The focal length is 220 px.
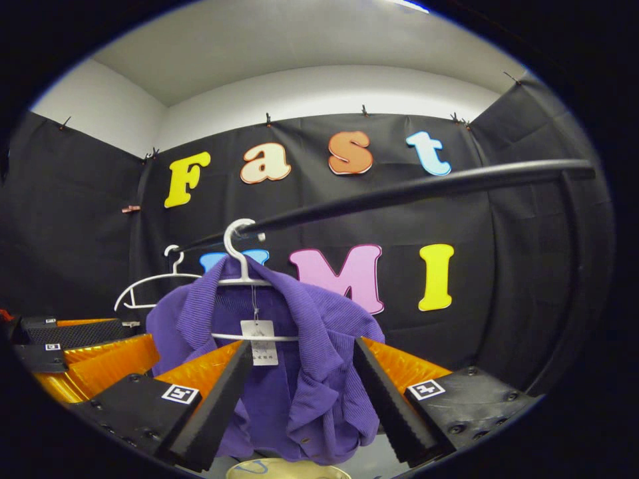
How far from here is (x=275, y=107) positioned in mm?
1258

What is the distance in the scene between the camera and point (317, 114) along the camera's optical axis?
0.896 meters

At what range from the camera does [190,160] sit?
2.900 feet

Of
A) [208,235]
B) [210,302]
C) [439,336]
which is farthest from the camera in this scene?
[208,235]

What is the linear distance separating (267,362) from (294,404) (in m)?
0.086

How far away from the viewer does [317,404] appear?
206 millimetres

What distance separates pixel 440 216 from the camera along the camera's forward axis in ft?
2.459

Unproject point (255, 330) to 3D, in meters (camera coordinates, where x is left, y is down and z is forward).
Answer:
(0.088, 0.147, 0.265)

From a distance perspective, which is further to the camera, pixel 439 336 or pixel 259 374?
pixel 439 336

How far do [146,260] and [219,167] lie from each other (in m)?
0.652

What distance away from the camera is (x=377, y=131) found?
85.3 cm

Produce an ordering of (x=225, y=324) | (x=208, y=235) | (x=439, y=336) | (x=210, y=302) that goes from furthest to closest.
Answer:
(x=208, y=235)
(x=439, y=336)
(x=225, y=324)
(x=210, y=302)

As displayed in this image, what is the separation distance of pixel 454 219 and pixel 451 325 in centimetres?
47.8

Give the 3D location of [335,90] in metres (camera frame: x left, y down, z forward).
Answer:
(-0.161, -1.294, 1.254)

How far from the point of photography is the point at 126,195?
781 mm

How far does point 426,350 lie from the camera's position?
660 millimetres

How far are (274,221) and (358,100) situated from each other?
5.019ft

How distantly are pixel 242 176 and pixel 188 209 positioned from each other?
312 mm

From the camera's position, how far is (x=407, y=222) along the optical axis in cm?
75.6

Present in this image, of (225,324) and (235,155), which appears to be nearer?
(225,324)

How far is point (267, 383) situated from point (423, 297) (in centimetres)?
64.2

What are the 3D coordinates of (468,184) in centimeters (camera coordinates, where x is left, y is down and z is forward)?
(-10.3, -4.3, 11.5)

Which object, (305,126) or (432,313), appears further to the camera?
(305,126)
